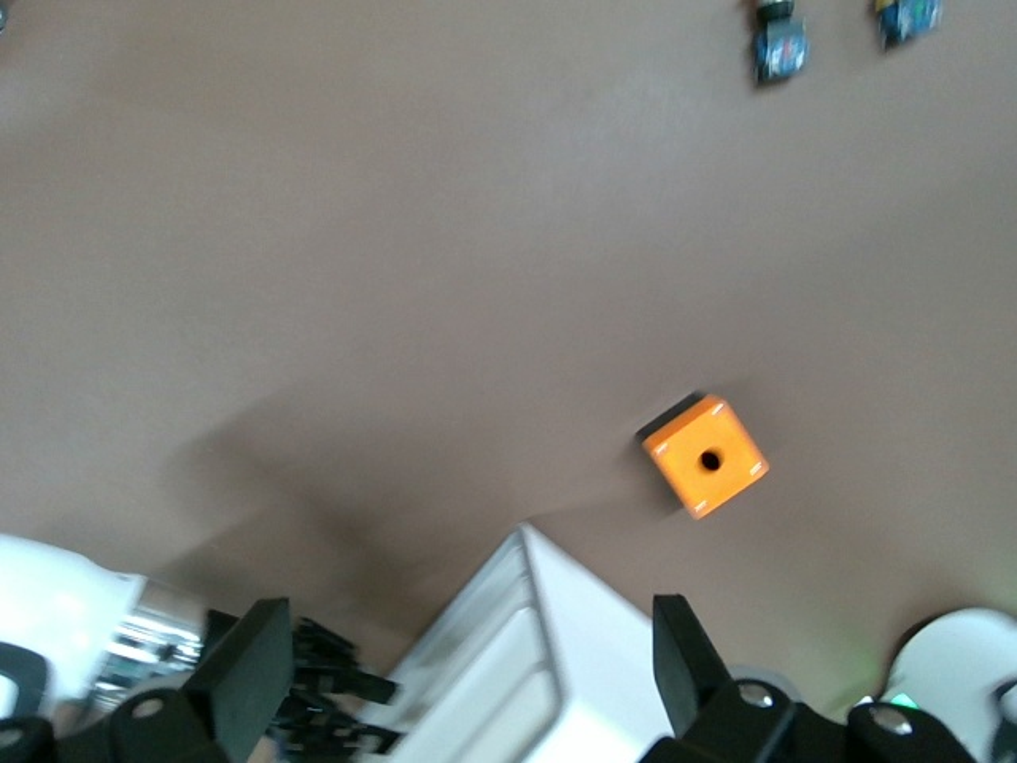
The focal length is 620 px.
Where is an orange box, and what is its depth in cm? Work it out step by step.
Position in the image: (696, 441)
Endpoints: (666, 477), (741, 425)
Span in the image = sqrt((741 - 666)^2 + (477 - 425)^2) = 91 px
True span: about 7.9 cm
Distance = focal length * true span / span in the image = 620 * 7.9 / 91 = 53.8 cm
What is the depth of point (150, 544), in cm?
58.3
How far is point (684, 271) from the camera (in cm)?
56.1
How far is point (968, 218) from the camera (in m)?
0.563
